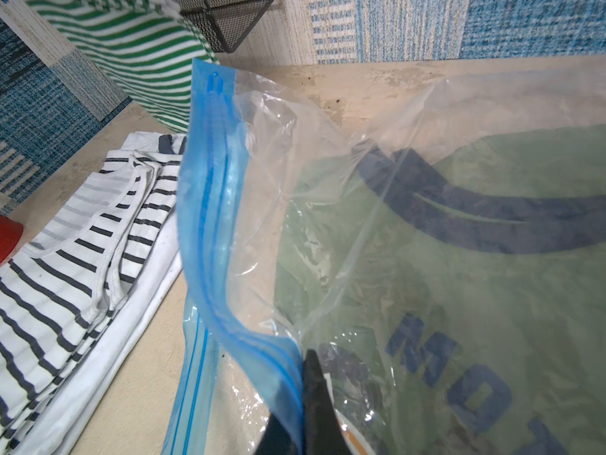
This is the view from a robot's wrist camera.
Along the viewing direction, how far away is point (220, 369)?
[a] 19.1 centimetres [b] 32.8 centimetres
[a]
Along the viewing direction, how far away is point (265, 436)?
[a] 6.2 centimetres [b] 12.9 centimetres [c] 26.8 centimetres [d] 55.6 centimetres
[a]
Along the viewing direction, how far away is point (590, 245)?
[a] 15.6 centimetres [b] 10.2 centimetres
[a]
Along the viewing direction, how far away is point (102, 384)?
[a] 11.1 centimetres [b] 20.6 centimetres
[b]
